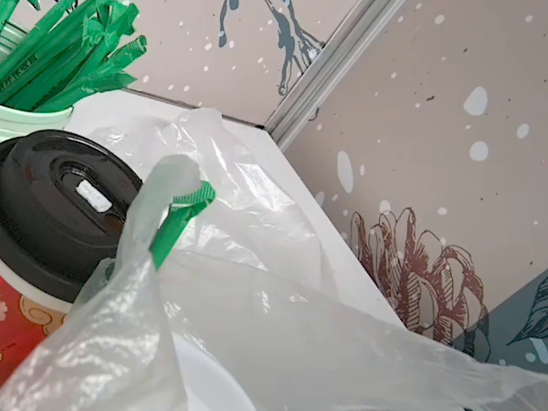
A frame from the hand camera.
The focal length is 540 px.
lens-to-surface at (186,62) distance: 81 cm
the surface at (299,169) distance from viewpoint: 99 cm
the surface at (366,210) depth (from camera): 90 cm
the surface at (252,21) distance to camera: 83 cm
